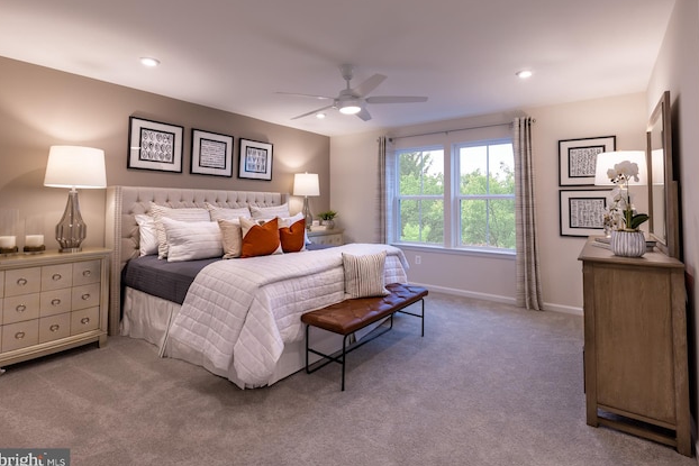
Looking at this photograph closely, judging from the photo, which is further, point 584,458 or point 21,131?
point 21,131

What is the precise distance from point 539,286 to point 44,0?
507cm

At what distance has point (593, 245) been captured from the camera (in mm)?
2549

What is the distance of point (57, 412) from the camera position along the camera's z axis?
2.07 meters

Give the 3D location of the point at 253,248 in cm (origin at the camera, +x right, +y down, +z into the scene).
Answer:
(-89, 15, 323)

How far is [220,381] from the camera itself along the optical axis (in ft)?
8.11

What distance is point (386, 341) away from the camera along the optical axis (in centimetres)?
321

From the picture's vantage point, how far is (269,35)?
2536mm

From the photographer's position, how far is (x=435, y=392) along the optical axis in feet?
7.63

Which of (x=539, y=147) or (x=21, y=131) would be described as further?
(x=539, y=147)

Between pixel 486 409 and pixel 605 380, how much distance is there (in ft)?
2.22

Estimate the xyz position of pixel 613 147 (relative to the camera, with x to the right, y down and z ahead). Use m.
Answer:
(2.87, -0.93, 3.77)

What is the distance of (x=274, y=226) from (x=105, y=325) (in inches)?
67.2

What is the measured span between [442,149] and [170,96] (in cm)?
357

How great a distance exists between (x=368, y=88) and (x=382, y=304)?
174 centimetres

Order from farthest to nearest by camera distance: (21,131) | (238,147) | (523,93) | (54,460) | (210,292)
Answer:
(238,147), (523,93), (21,131), (210,292), (54,460)

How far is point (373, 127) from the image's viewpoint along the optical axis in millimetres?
5422

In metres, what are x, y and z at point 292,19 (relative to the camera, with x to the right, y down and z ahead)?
(-0.38, -1.43, 2.33)

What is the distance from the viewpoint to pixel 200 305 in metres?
2.50

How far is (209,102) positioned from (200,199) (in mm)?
1152

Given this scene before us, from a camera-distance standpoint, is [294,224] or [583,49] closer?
[583,49]

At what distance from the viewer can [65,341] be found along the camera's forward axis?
112 inches

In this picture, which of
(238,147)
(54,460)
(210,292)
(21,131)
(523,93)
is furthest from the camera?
(238,147)
